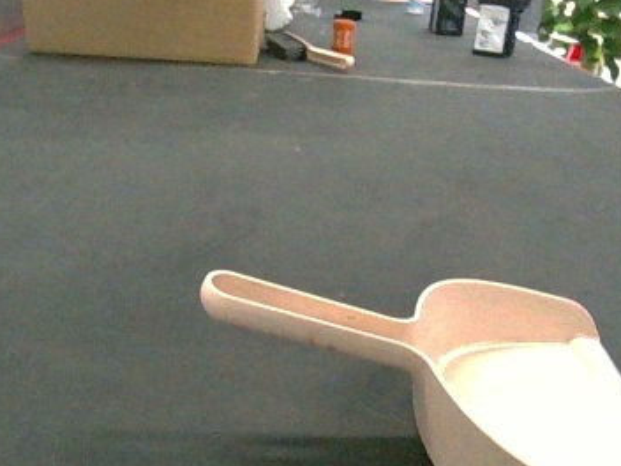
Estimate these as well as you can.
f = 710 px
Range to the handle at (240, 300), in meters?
0.374 meters
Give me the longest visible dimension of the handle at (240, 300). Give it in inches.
4.7 inches
